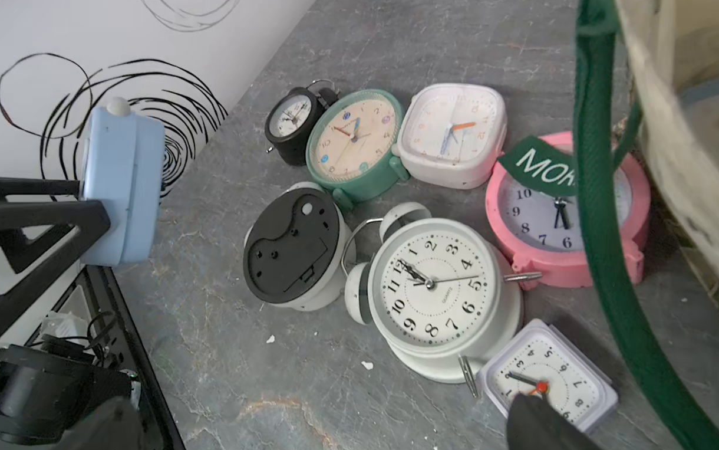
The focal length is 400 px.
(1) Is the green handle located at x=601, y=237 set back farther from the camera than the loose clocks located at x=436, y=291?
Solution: no
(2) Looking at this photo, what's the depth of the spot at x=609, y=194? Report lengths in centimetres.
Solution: approx. 20.1 cm
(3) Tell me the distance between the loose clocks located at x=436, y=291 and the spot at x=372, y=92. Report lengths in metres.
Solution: approx. 0.241 m
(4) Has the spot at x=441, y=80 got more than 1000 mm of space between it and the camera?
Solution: no
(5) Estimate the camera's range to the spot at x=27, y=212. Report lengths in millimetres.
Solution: approx. 179 mm
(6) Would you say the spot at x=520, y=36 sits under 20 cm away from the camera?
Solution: no
